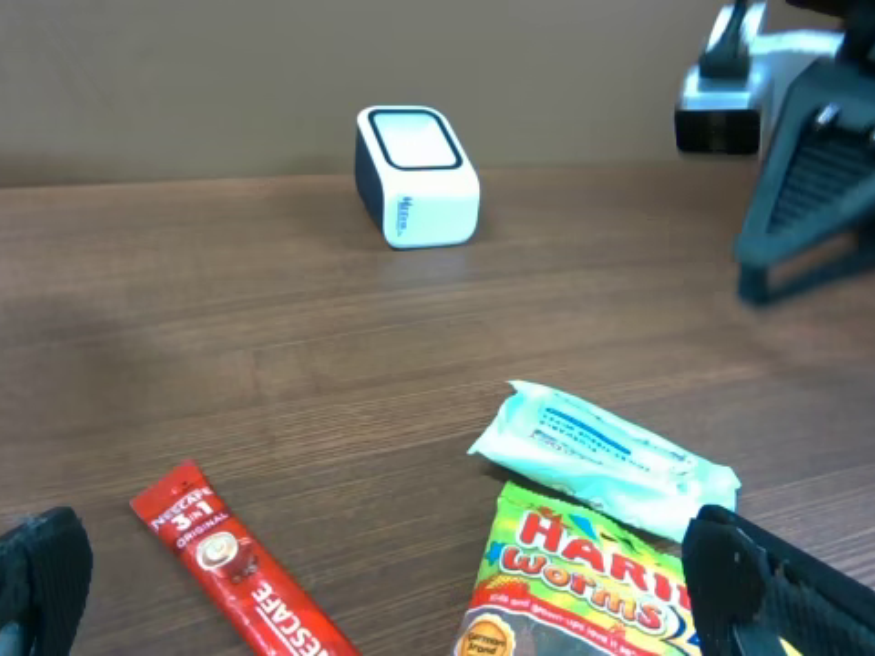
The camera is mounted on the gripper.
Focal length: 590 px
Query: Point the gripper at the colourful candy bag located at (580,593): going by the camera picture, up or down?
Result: down
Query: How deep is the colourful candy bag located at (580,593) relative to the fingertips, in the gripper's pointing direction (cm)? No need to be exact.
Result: 10
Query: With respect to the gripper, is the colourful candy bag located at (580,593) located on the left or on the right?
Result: right
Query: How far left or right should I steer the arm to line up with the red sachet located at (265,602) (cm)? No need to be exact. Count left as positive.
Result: 5
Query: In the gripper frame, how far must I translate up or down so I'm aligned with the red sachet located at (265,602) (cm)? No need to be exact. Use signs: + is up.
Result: -14
